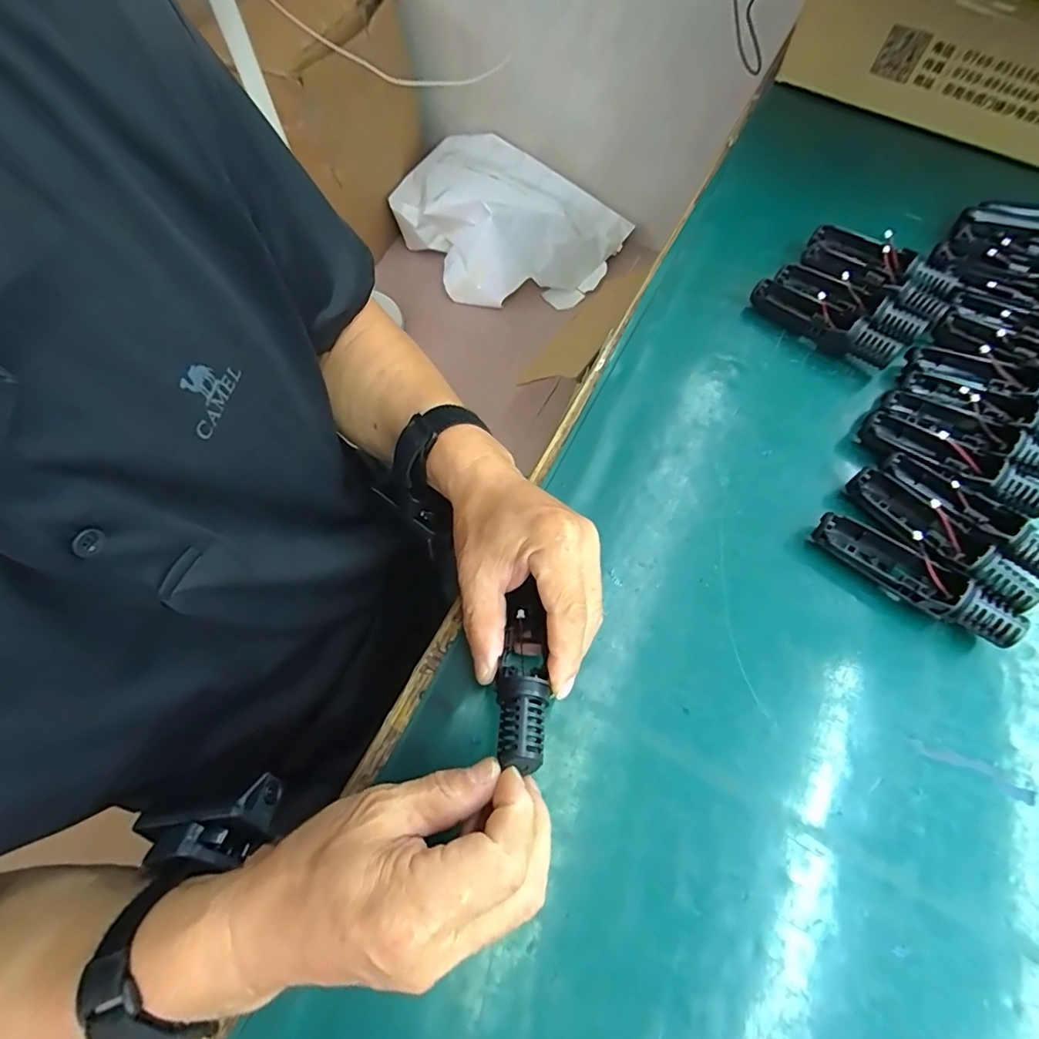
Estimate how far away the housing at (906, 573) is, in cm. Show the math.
Edge pixels: (815, 529), (1026, 634)
Actual size ≈ 15.2 cm
Size in the image = √((1026 − 815)² + (634 − 529)²) = 236 px
Focal length ≈ 510 px
Depth = focal length × actual size ÷ size in the image = 510 × 15.2 ÷ 236 = 32.8 cm
